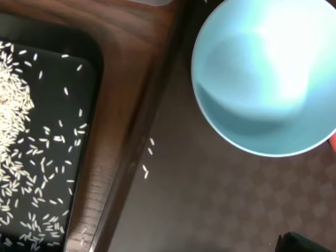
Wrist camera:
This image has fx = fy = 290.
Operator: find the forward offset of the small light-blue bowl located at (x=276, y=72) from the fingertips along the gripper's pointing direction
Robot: 0.171 m.
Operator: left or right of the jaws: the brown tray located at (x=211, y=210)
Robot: Right.
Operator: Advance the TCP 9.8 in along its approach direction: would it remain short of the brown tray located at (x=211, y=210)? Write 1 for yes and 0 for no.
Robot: 0
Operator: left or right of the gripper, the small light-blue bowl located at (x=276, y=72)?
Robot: Right.
